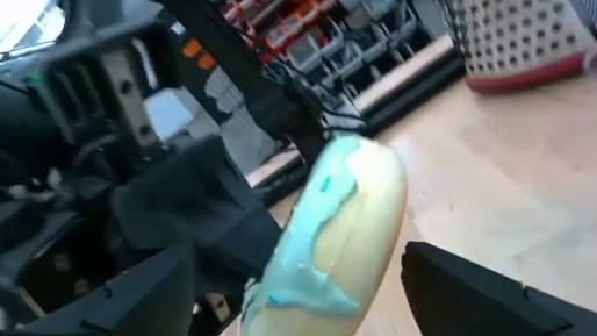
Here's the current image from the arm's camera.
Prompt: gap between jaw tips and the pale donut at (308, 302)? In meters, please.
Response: 0.014 m

